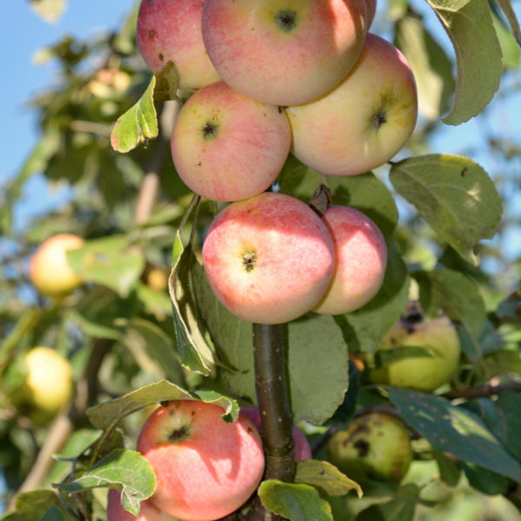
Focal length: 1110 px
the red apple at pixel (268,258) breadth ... 55 mm.
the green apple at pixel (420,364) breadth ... 65 mm.
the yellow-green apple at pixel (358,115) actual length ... 62 mm.
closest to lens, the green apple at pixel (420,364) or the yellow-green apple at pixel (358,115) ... The yellow-green apple.
